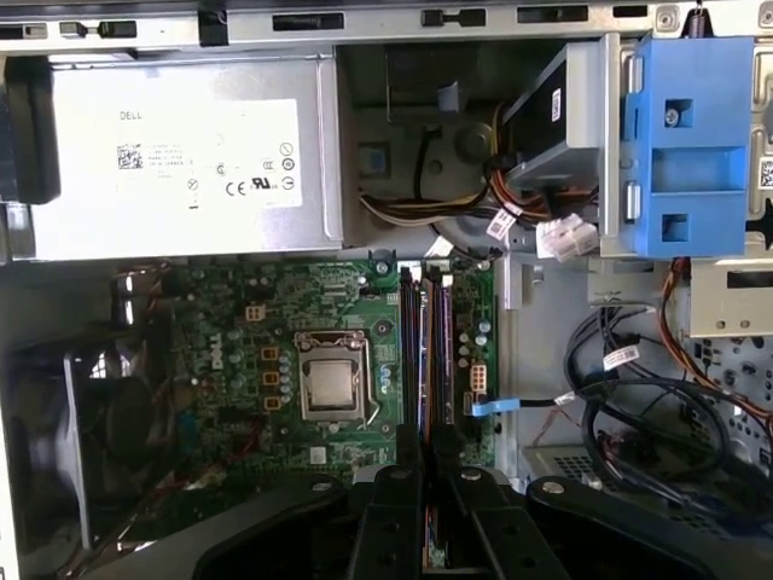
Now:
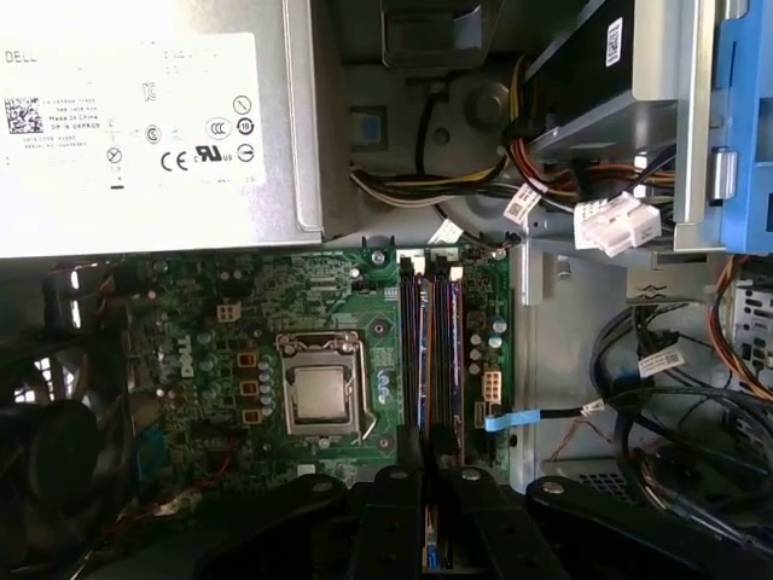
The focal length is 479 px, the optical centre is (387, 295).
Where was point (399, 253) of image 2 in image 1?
[399, 264]
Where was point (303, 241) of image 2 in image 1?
[328, 247]
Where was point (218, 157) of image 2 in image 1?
[267, 186]
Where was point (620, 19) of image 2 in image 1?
[559, 90]
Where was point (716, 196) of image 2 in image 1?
[629, 216]
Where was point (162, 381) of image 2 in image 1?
[196, 372]
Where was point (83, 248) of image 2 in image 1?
[166, 251]
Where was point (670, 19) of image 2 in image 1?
[591, 92]
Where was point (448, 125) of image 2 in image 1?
[441, 157]
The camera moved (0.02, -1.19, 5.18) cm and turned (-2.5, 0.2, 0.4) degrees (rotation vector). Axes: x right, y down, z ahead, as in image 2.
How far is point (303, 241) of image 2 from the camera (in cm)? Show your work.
Same point in image 1: (328, 247)
Lens distortion: small
Without the rotation = (328, 247) rotated by (2.5, -0.2, -0.4) degrees = (326, 226)
Shift in x = 326 - 303 = 23 px
Pixels from centre = 326 - 387 = -61 px
Depth = (focal length · move right - pixels from centre · move ahead) / shift = (479 · 0.02 - (-61) · 5.18) / 23 = (9.58 - (-315.98)) / 23 = 325.56 / 23 = 14.2 cm
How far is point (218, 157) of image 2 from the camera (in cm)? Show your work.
Same point in image 1: (267, 186)
Lens distortion: small
Without the rotation = (267, 186) rotated by (2.5, -0.2, -0.4) degrees = (263, 165)
Shift in x = 263 - 218 = 45 px
Pixels from centre = 263 - 387 = -124 px
Depth = (focal length · move right - pixels from centre · move ahead) / shift = (479 · 0.02 - (-124) · 5.18) / 45 = (9.58 - (-642.32)) / 45 = 651.9 / 45 = 14.5 cm
